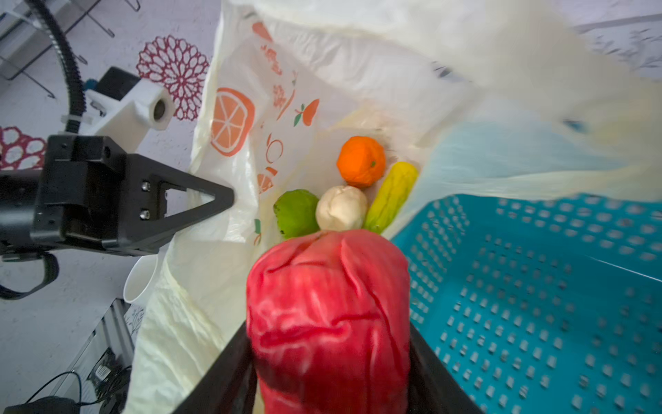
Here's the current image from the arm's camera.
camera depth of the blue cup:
not in this picture
measured distance the beige fruit at column 340, row 207 to the spot at pixel column 455, row 360:
0.179 m
can see the green oblong fruit:
yes
